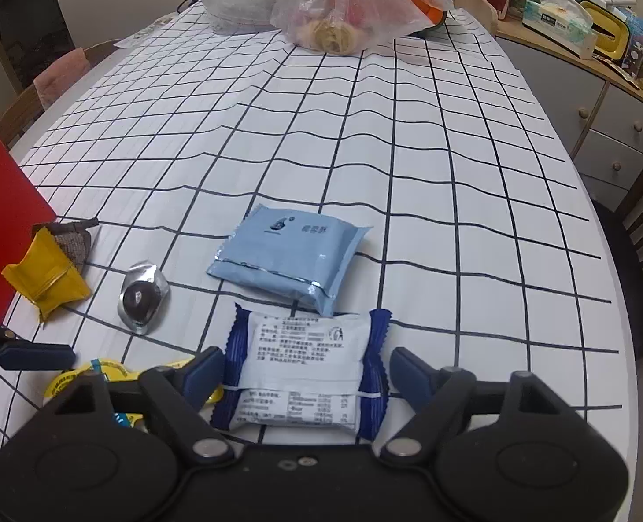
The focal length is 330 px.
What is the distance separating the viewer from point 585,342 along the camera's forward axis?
6.14 inches

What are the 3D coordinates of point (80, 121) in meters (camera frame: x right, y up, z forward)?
(-0.331, 0.200, 0.335)

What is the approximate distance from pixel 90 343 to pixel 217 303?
9.3 centimetres

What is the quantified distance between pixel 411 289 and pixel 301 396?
8.7cm

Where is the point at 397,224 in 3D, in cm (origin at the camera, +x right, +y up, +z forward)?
(4.9, 2.4, 20.8)

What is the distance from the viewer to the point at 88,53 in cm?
53.4

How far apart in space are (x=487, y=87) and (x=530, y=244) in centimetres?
24.6

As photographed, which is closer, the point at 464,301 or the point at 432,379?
the point at 432,379

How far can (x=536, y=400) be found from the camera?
2.81 inches

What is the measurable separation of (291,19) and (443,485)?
1.652 ft

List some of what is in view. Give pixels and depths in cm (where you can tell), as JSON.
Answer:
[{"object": "foil-cupped chocolate", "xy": [142, 297], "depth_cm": 17.4}, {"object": "drawer cabinet", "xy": [602, 109]}, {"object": "yellow-wrapped snack", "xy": [48, 276], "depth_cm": 16.0}, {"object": "light blue packet", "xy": [288, 250], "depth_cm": 17.7}]

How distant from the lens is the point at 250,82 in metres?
0.33

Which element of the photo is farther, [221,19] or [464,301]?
[221,19]

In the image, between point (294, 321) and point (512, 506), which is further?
point (294, 321)

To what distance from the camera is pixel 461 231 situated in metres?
0.20

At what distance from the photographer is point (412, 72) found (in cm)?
33.3

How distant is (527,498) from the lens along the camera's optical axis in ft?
0.12

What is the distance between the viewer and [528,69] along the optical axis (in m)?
0.46
